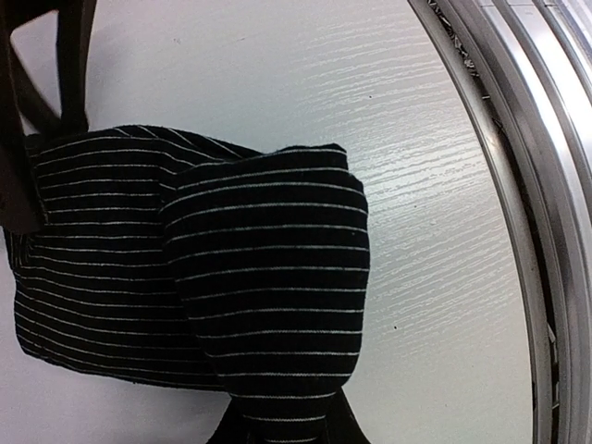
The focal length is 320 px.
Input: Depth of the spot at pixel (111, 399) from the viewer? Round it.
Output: 4 inches
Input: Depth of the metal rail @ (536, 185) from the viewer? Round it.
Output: 4 inches
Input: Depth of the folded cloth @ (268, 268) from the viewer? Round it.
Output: 3 inches
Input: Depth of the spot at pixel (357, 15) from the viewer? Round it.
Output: 5 inches
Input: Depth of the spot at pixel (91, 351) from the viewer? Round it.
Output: 4 inches
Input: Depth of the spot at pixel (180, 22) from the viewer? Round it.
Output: 5 inches
